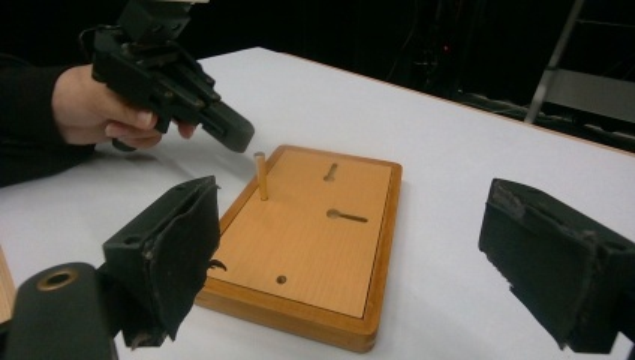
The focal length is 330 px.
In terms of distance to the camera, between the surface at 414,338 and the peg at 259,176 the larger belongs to the peg at 259,176.
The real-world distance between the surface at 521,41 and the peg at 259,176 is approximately 68.4 in.
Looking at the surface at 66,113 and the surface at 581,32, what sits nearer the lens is the surface at 66,113.
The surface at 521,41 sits 59.7 in from the camera.
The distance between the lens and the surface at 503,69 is 64.3 in.
